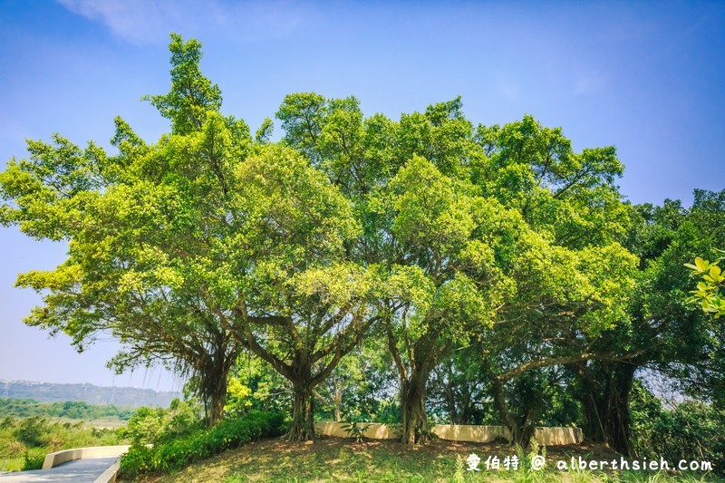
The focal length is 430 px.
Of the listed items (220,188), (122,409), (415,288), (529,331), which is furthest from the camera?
(122,409)

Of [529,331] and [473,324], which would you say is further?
[529,331]

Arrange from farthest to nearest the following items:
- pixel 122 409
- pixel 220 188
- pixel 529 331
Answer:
pixel 122 409
pixel 529 331
pixel 220 188

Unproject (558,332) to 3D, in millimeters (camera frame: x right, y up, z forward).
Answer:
(6110, -2822, 13305)

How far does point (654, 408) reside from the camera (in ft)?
58.9

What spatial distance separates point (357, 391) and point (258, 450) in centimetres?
1210

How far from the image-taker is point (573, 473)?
23.9ft

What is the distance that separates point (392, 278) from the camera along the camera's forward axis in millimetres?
8938

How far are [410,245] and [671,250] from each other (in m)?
7.05

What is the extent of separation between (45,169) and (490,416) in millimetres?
19399

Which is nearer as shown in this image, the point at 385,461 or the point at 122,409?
the point at 385,461

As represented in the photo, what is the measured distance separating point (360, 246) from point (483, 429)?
28.8 ft

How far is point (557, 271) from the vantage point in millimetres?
9070

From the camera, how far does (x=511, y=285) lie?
30.4ft

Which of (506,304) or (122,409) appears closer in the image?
(506,304)

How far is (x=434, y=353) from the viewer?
12742mm

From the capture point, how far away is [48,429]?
20016 millimetres

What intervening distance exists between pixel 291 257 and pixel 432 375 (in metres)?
14.6

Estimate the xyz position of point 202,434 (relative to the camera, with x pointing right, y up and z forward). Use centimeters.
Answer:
(-437, -527, 1166)

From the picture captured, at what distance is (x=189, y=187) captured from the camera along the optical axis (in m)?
10.0

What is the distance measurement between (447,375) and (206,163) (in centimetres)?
1598

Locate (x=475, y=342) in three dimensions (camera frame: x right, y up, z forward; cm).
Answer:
(354, -316, 1341)

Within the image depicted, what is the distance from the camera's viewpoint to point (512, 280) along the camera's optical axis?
30.5ft
